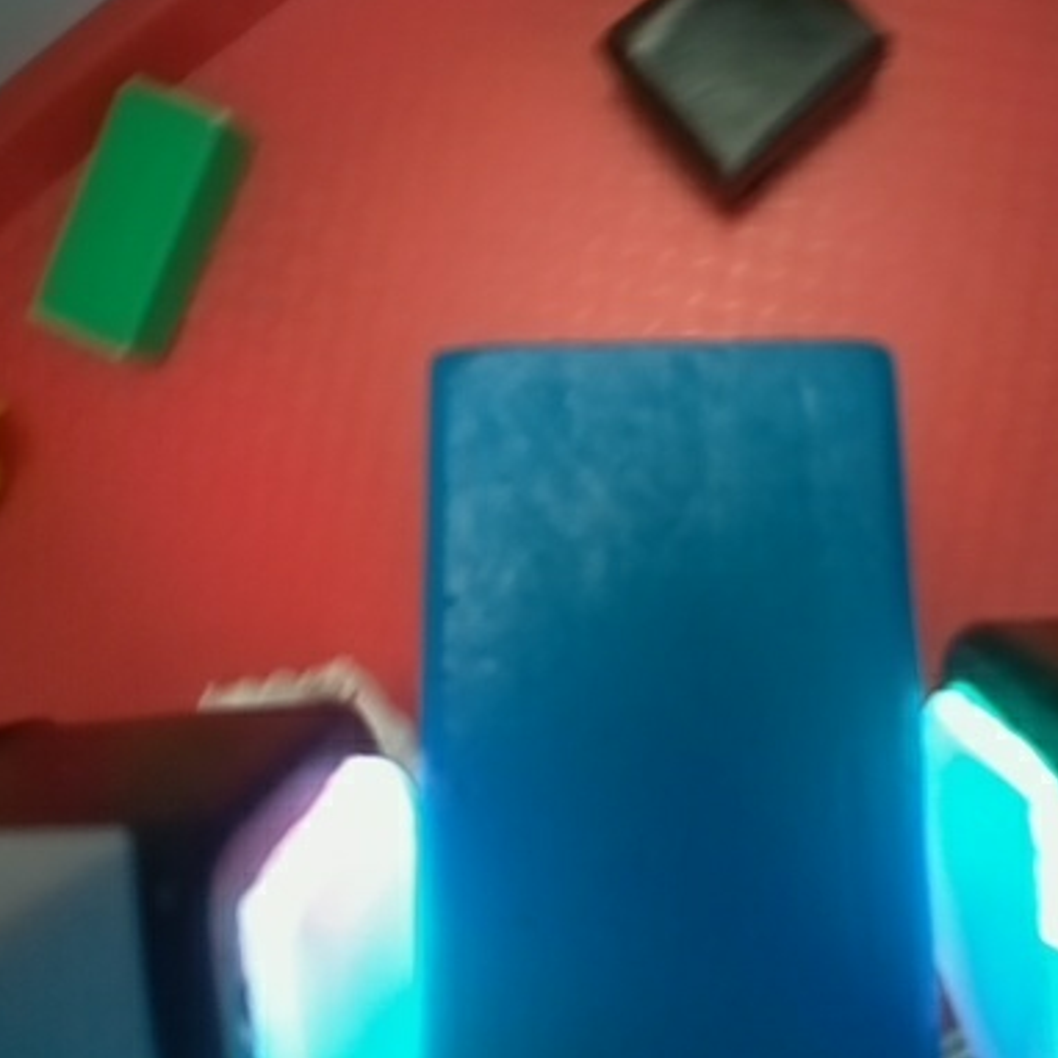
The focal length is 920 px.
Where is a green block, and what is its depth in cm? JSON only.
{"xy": [164, 173], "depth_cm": 20.1}
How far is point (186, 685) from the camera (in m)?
0.217
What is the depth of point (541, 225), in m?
0.210
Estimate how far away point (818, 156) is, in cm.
20.6
